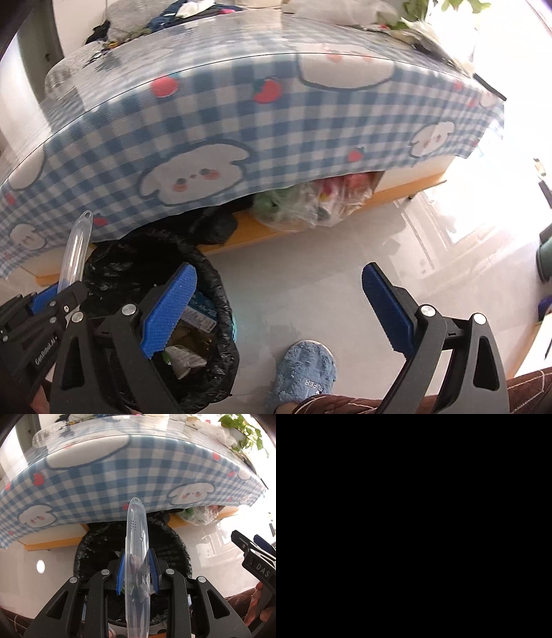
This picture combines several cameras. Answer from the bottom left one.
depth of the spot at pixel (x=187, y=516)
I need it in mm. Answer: 356 mm
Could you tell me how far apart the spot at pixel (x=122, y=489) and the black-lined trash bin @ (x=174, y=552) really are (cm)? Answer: 21.1 cm
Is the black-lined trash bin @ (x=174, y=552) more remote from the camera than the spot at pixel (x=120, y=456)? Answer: Yep
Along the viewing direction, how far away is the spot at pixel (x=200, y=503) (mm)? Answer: 238 mm
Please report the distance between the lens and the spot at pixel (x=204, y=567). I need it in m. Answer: 0.465 m
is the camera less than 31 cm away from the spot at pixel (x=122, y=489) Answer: Yep
